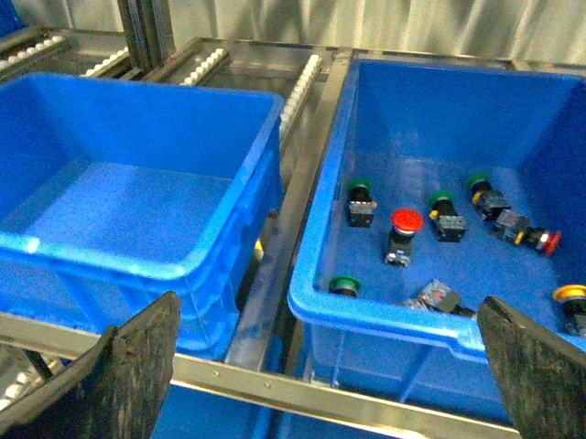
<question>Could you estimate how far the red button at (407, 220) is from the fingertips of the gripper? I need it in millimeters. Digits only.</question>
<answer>409</answer>
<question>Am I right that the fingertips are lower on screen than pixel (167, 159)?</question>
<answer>yes</answer>
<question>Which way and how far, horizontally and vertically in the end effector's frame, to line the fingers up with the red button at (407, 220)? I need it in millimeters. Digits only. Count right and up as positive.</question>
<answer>[145, -169]</answer>
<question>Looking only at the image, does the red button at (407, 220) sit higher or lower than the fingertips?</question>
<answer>higher</answer>
